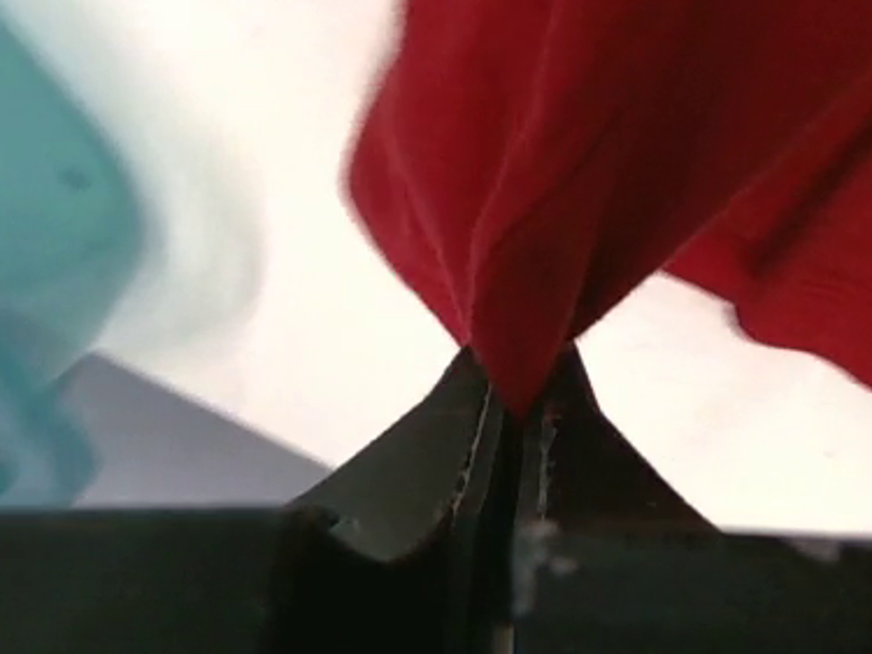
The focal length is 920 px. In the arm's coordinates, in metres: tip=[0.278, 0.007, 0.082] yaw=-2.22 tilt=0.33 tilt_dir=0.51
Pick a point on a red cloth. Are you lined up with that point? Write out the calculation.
Red cloth: pixel (749, 26)
Going straight down, the gripper lands at: (642, 104)
Offset right in the image ≈ 0.024 m
Offset up in the image ≈ 0.041 m
Image right, in the arm's axes = (cos(yaw), sin(yaw)) = (cos(-2.22), sin(-2.22)) = (-0.605, -0.797)
Image up, in the arm's axes = (-sin(yaw), cos(yaw)) = (0.797, -0.605)
Move = offset right · image right + offset up · image up = 0.024 · (-0.605, -0.797) + 0.041 · (0.797, -0.605) = (0.018, -0.044) m
New position = tip + move = (0.278, 0.007) + (0.018, -0.044) = (0.296, -0.037) m
Distance to move = √(0.018² + (-0.044)²) = 0.048 m
Lined up (within 0.02 m)? 0.048 ≥ 0.02, so no
